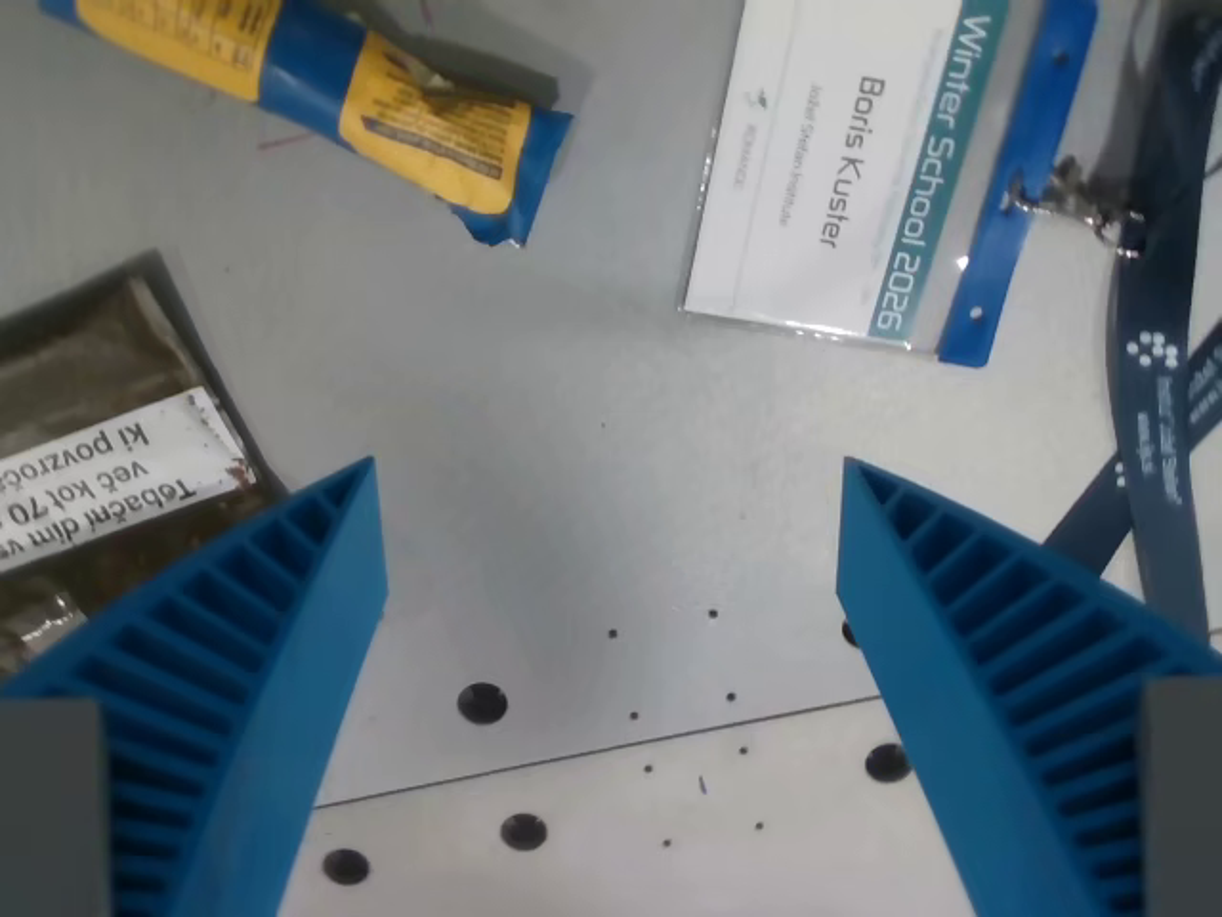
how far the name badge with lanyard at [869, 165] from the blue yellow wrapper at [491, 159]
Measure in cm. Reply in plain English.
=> Somewhere around 11 cm.
